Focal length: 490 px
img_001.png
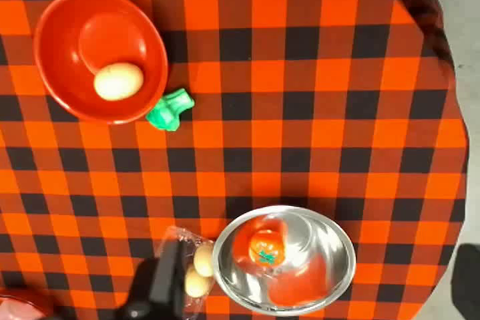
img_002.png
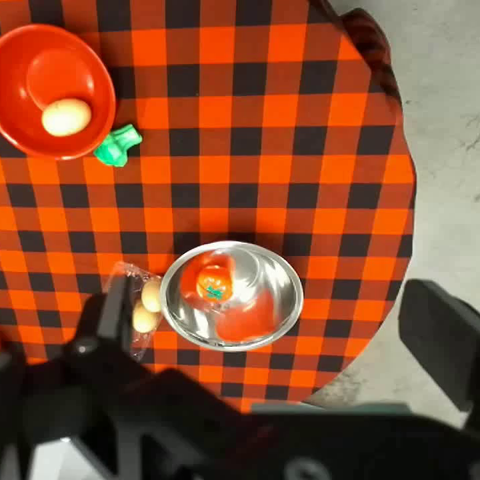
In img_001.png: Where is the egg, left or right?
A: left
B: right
A
